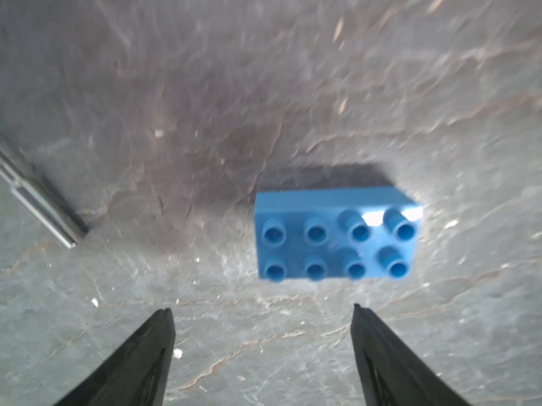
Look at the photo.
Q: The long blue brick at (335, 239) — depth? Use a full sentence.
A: Looking through the camera, the long blue brick at (335, 239) is about 91 mm away.
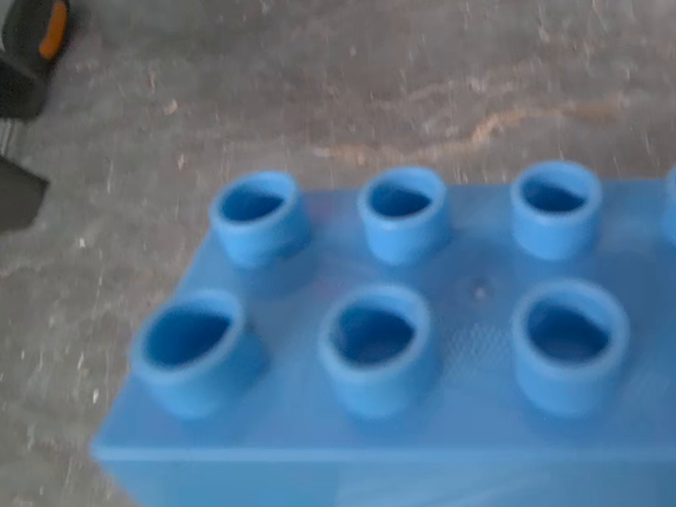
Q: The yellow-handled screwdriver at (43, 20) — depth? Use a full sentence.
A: Looking through the camera, the yellow-handled screwdriver at (43, 20) is about 415 mm away.
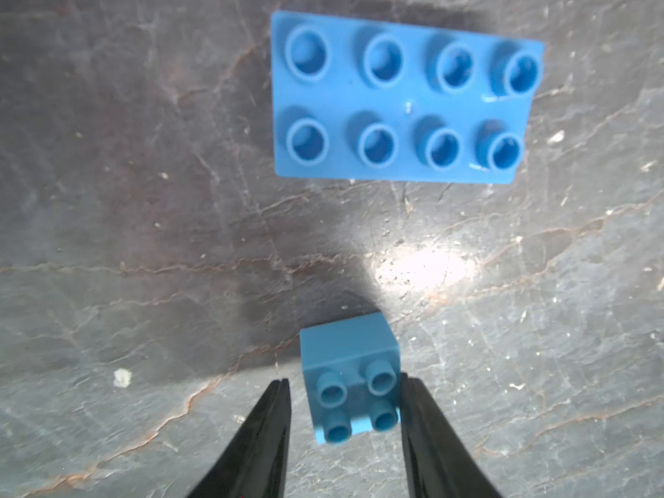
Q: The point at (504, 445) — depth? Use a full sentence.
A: Looking through the camera, the point at (504, 445) is about 142 mm away.
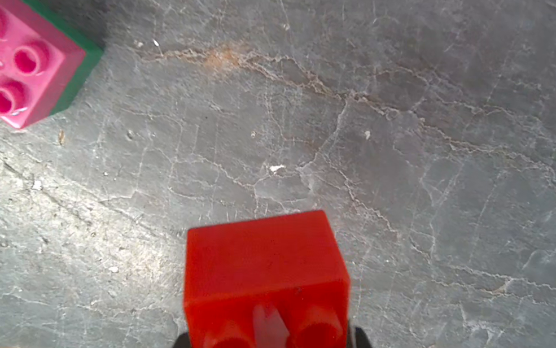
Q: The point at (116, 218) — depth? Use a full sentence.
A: Looking through the camera, the point at (116, 218) is about 184 mm away.
